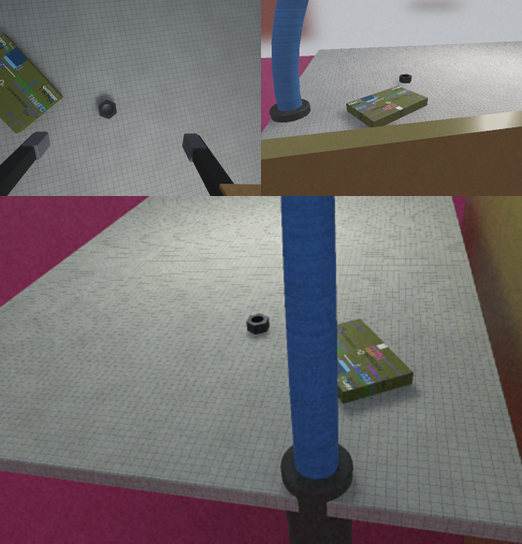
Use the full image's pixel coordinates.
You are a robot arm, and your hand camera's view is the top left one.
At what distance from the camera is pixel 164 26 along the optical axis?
1.396 feet

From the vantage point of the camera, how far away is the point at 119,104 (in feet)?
1.290

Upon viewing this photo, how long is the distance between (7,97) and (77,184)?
0.236 meters

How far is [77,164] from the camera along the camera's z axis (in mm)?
369

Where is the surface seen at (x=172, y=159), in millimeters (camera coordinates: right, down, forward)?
(104, 153, 411)

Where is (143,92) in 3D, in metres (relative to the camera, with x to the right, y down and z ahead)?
(0.031, -0.014, 0.406)

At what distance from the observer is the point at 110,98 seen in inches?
15.37

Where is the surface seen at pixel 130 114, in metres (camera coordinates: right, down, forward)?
(0.001, 0.041, 0.397)

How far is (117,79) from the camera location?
396 mm

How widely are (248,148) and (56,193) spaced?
499 millimetres

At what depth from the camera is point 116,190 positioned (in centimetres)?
38.2

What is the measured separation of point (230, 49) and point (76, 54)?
41.4cm

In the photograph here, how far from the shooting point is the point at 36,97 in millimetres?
339

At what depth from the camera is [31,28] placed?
36.5 cm

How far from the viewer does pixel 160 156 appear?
1.330ft

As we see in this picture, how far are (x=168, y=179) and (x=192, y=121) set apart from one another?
0.510ft
